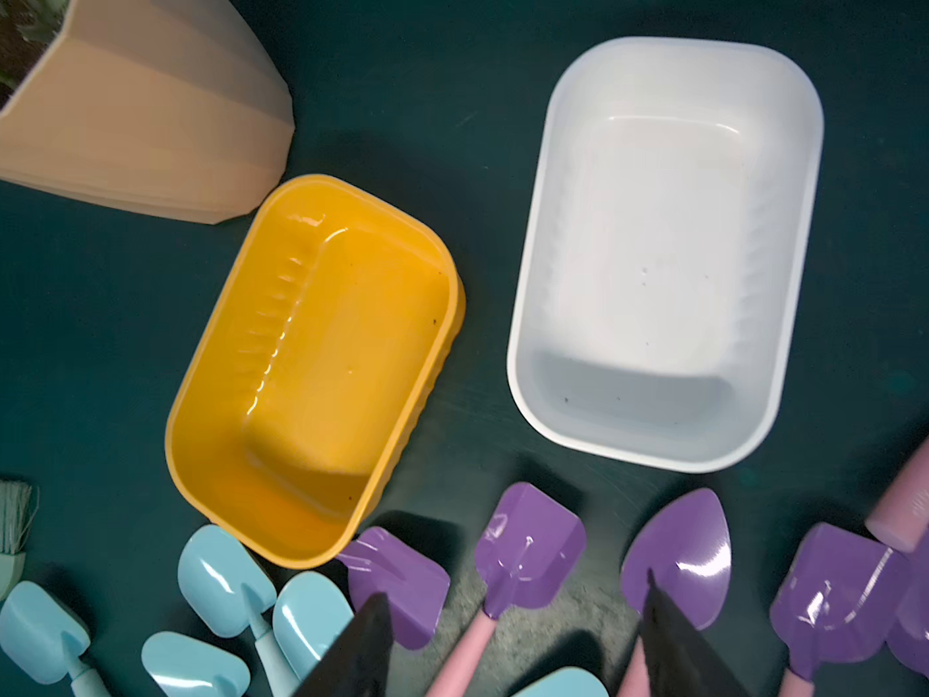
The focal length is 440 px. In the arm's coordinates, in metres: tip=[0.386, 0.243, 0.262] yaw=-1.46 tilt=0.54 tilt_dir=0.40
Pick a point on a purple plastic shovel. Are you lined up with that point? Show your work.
Purple plastic shovel: pixel (532, 545)
Where the gripper would land: (564, 464)
Offset right in the image: about -0.023 m
Offset up in the image: about -0.056 m
Image right, in the arm's axes = (cos(yaw), sin(yaw)) = (cos(-1.46), sin(-1.46)) = (0.111, -0.994)
Image up, in the arm's axes = (-sin(yaw), cos(yaw)) = (0.994, 0.111)
Move = offset right * image right + offset up * image up = -0.023 * (0.111, -0.994) + (-0.056) * (0.994, 0.111) = (-0.058, 0.017) m
New position = tip + move = (0.386, 0.243) + (-0.058, 0.017) = (0.328, 0.260) m
Distance to move = sqrt((-0.058)^2 + 0.017^2) = 0.060 m
Lined up (within 0.02 m)? 0.060 >= 0.02, so no
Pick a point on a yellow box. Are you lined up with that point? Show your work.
Yellow box: pixel (339, 311)
Where the gripper would land: (564, 464)
Offset right in the image: about -0.187 m
Offset up in the image: about 0.114 m
Image right, in the arm's axes = (cos(yaw), sin(yaw)) = (cos(-1.46), sin(-1.46)) = (0.111, -0.994)
Image up, in the arm's axes = (-sin(yaw), cos(yaw)) = (0.994, 0.111)
Move = offset right * image right + offset up * image up = -0.187 * (0.111, -0.994) + 0.114 * (0.994, 0.111) = (0.093, 0.199) m
New position = tip + move = (0.386, 0.243) + (0.093, 0.199) = (0.479, 0.442) m
Distance to move = sqrt(0.093^2 + 0.199^2) = 0.220 m
Lined up (within 0.02 m)? 0.220 >= 0.02, so no
